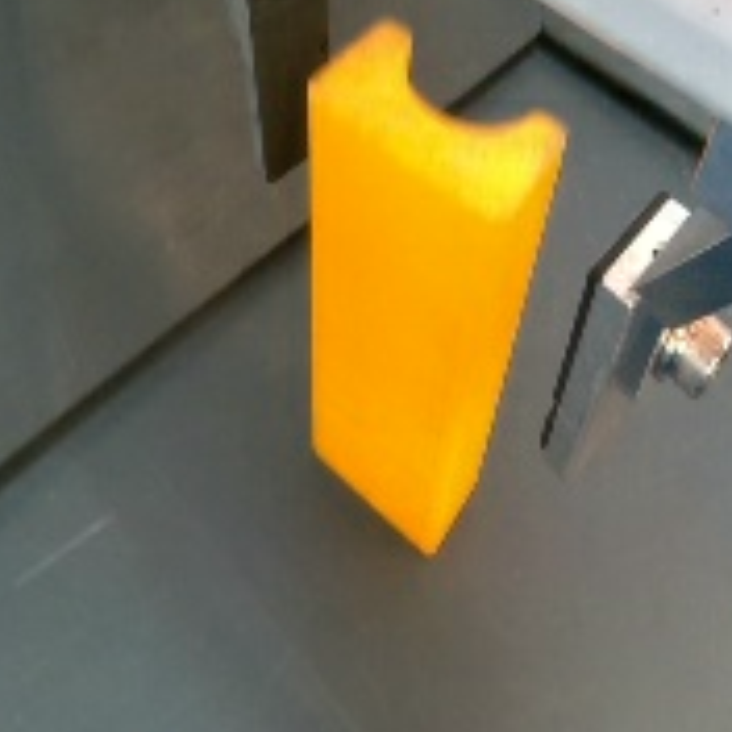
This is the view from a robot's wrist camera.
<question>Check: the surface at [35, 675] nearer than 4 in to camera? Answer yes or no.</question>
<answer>No.</answer>
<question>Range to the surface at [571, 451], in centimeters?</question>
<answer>12.2 cm.</answer>
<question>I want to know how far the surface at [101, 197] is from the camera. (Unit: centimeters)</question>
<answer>21.0 cm.</answer>
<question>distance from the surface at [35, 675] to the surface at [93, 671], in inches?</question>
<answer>0.6 in.</answer>
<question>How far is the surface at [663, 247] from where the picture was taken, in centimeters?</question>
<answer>9.8 cm.</answer>
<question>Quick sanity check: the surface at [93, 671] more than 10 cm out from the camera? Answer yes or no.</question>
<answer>Yes.</answer>
